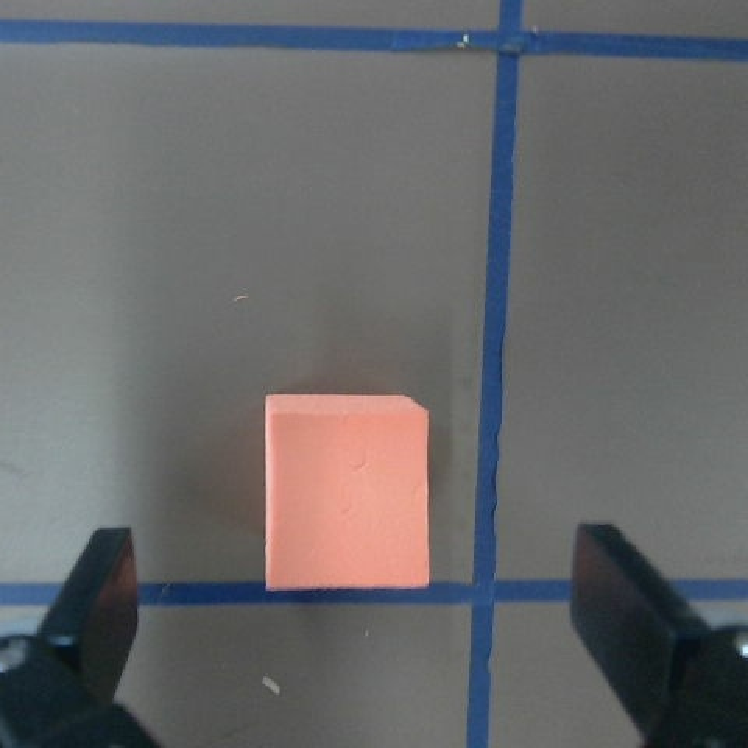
(1) Distance of the orange block from the gripper fingertips?
Solution: Around 10.2 centimeters to the orange block.
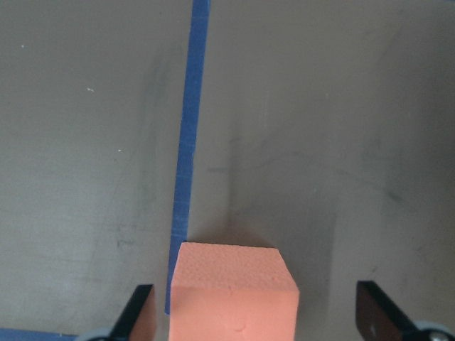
(2) Distance of the orange block from the gripper fingertips?
Solution: Around 1.7 centimeters to the orange block.
